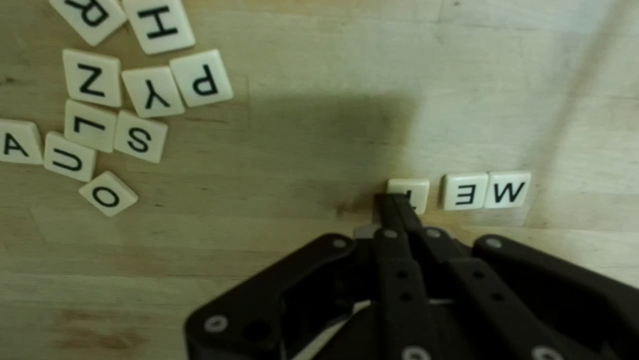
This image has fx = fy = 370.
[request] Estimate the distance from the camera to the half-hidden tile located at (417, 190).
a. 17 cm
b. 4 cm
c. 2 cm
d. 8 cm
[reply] a. 17 cm
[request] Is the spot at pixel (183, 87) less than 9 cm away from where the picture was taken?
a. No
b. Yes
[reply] a. No
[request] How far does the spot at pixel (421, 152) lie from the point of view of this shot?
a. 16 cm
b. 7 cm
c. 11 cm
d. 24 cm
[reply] a. 16 cm
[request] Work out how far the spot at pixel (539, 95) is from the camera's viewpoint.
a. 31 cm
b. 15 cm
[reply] b. 15 cm
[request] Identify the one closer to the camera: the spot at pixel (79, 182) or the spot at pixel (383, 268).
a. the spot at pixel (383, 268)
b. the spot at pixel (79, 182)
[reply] a. the spot at pixel (383, 268)
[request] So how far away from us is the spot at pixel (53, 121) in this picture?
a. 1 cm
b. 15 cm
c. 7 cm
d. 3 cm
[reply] b. 15 cm
